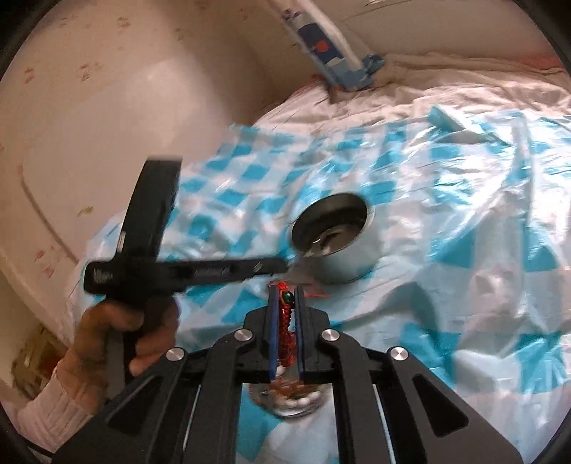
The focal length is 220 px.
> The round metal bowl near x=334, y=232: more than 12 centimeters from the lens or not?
yes
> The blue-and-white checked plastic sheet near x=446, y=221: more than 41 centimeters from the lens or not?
no
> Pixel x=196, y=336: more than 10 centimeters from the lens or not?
yes
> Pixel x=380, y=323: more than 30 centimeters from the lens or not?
no
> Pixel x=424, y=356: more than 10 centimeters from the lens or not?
yes
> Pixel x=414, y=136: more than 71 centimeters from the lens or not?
no
